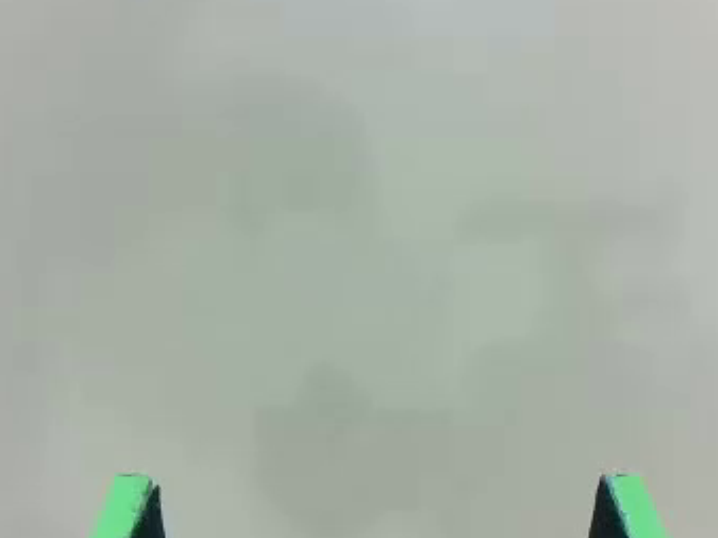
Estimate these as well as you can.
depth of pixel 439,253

About 0.275 m.

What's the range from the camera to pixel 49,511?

Close to 0.238 m.

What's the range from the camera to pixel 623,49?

0.304 m from the camera.

